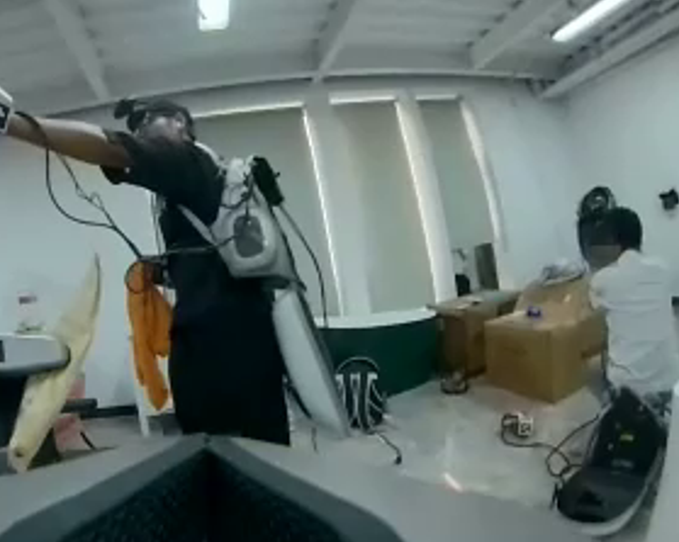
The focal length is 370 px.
The camera sees the surface at <103, 49> at a depth of two hundred twenty-one centimetres.
The camera is separated from the surface at <341, 168> by three hundred sixty-five centimetres.
The 3D distance between the surface at <103, 49> and the surface at <376, 236> comes to three hundred nine centimetres.
The distance from the camera to the surface at <290, 271> is one hundred two centimetres.
For the surface at <478, 360> versus the surface at <504, 78>, the deeper object is the surface at <504, 78>.
Looking at the surface at <388, 13> and the surface at <376, 236>, the one further back is the surface at <376, 236>.
